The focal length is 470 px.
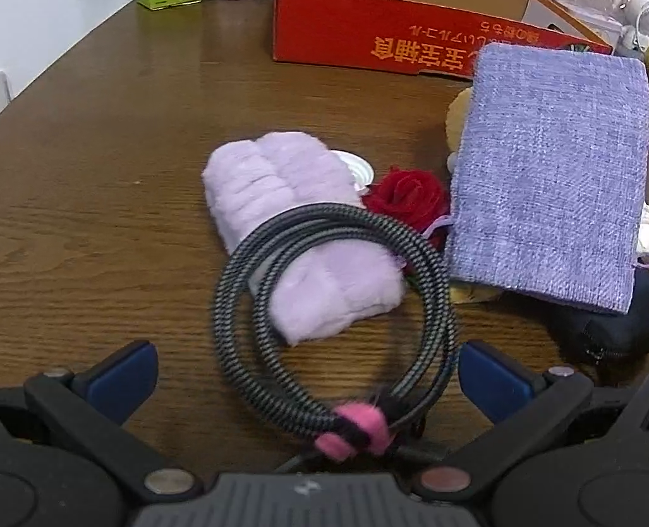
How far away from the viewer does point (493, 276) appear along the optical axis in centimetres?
18.6

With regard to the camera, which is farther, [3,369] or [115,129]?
[115,129]

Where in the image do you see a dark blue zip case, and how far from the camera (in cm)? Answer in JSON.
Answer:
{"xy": [621, 321], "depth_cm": 17.7}

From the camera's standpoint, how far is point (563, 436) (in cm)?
8.0

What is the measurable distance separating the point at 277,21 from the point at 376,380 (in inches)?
12.19

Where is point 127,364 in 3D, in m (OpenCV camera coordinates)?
(-0.051, 0.027, 0.114)

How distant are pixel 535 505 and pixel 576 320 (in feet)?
0.509

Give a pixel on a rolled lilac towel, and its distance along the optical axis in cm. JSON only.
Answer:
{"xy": [285, 172], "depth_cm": 19.4}

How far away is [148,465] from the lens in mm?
64

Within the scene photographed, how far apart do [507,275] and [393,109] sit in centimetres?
19.9

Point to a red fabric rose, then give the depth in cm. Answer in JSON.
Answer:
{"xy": [409, 195], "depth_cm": 21.0}

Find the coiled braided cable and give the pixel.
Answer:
[333,306]

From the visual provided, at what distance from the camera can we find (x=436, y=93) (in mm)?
370

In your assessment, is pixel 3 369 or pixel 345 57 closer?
pixel 3 369

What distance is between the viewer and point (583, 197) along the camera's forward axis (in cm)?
18.4

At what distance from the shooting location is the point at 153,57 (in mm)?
388

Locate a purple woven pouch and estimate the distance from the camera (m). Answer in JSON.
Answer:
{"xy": [555, 179], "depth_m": 0.188}

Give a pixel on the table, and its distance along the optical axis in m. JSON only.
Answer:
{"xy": [71, 211], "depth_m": 0.232}

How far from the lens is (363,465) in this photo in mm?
151

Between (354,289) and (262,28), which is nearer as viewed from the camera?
(354,289)

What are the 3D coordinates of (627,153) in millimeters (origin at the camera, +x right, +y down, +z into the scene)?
(141, -48, 181)

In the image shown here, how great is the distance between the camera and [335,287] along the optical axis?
0.177 metres

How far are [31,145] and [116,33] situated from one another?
24.1 cm
